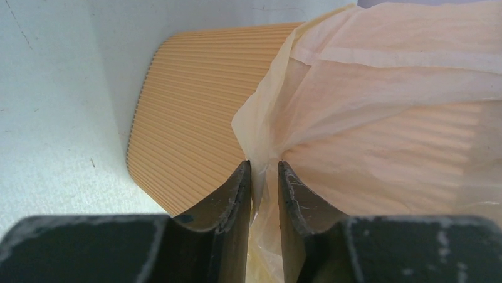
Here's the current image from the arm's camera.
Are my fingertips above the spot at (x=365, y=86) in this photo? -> No.
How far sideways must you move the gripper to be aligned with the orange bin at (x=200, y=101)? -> From here, 52 millimeters to the left.
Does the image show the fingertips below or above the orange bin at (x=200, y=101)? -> In the image, the fingertips are below the orange bin at (x=200, y=101).
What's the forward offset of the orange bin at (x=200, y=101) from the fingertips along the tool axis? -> Still 78 millimeters.
